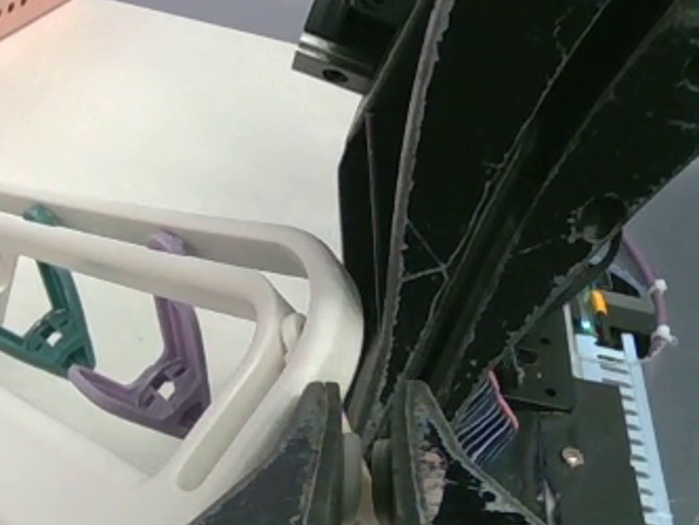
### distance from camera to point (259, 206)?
57.4 centimeters, roughly.

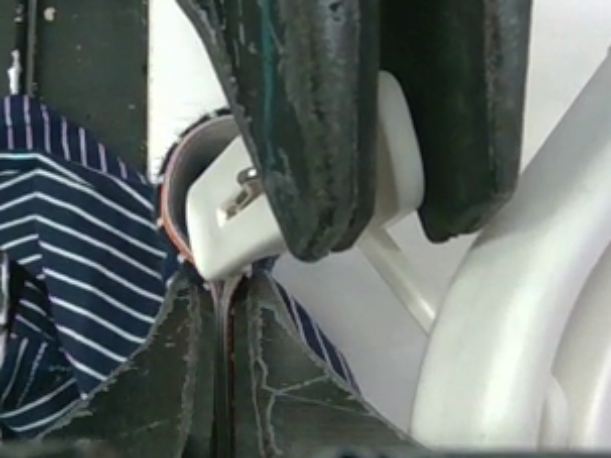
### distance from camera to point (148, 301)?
26.8 centimeters, roughly.

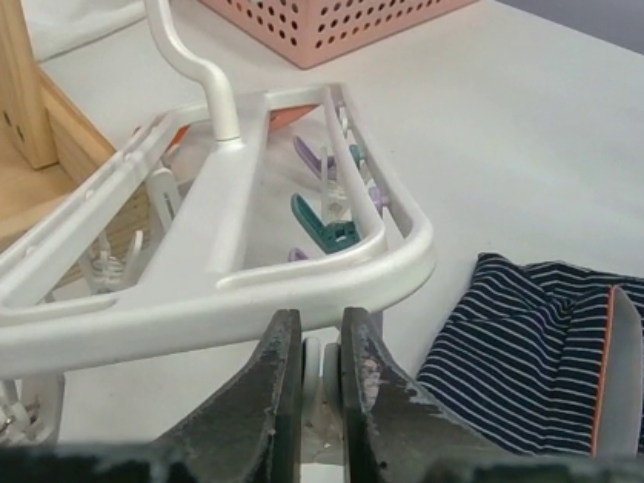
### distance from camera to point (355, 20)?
58.0 centimeters, roughly.

